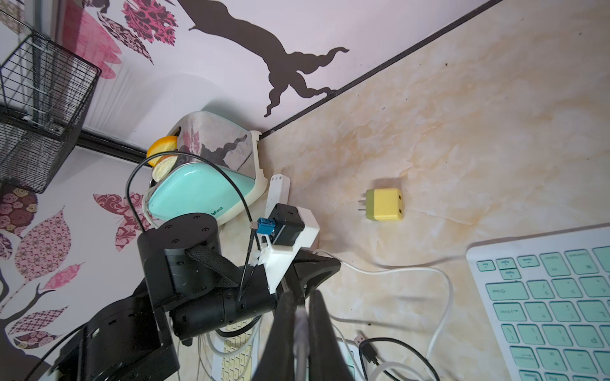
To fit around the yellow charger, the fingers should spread 2.0 in.
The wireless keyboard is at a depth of 8.2 in.
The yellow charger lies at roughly 12.0 in from the camera.
